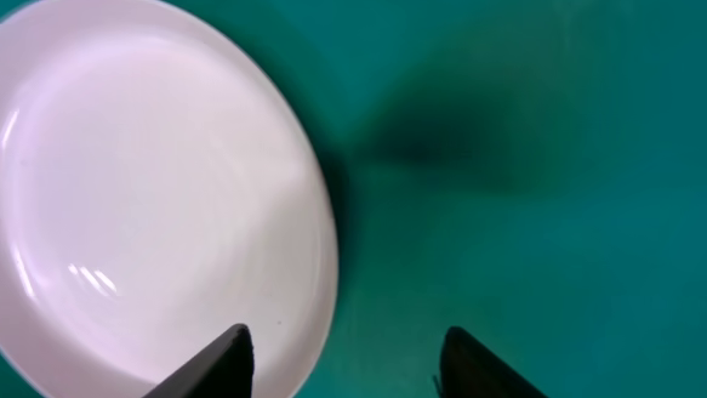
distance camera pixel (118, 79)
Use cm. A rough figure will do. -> 17 cm.
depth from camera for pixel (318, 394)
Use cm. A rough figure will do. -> 18 cm.
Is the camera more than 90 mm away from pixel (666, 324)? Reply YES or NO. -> YES.
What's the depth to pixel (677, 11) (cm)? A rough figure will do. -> 12 cm.
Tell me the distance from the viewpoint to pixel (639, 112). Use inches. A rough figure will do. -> 5 in.
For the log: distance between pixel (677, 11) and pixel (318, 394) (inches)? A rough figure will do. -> 8 in.
